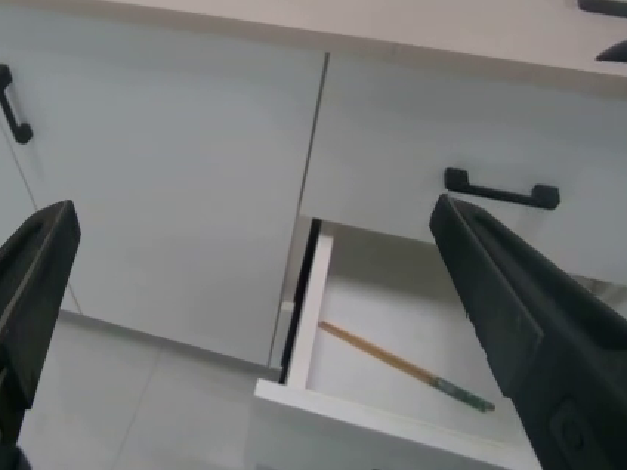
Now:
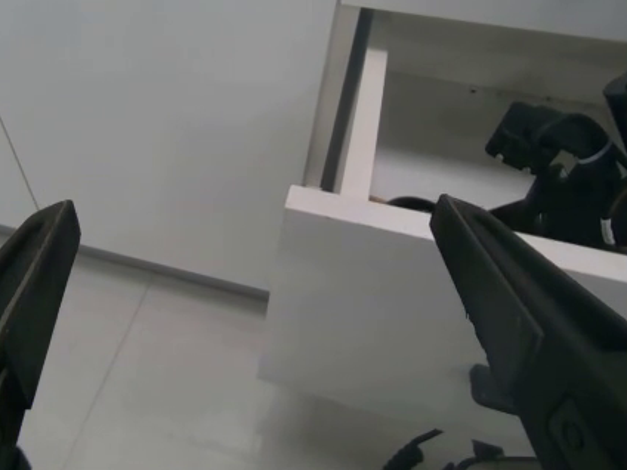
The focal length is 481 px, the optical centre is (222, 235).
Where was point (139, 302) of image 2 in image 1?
[153, 364]
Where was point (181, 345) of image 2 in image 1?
[186, 401]
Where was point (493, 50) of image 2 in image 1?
hidden
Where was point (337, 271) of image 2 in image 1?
[287, 423]
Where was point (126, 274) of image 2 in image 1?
[141, 339]
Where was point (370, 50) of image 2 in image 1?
[321, 241]
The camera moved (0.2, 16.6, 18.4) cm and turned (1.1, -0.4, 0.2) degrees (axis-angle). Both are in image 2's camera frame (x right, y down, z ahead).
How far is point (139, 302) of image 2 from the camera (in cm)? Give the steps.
In image 1: (153, 364)
Lens distortion: small
Corrected for the turn = (153, 364) rotated by (-1.1, 0.4, -0.2) degrees = (157, 374)
Parallax in y = 374 - 302 = 72 px
Pixels from centre = 374 - 235 = 139 px
Depth = (focal length * move down - pixels from centre * move ahead) / parallax = (481 * 16.6 - 139 * 18.4) / 72 = (7984.6 - 2557.6) / 72 = 5427 / 72 = 75.4 cm
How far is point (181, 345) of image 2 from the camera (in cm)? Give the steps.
In image 1: (186, 401)
Lens distortion: small
Corrected for the turn = (186, 401) rotated by (-1.1, 0.4, -0.2) degrees = (190, 411)
Parallax in y = 411 - 345 = 66 px
Pixels from centre = 411 - 235 = 176 px
Depth = (focal length * move down - pixels from centre * move ahead) / parallax = (481 * 16.6 - 176 * 18.4) / 66 = (7984.6 - 3238.4) / 66 = 4746.2 / 66 = 71.9 cm
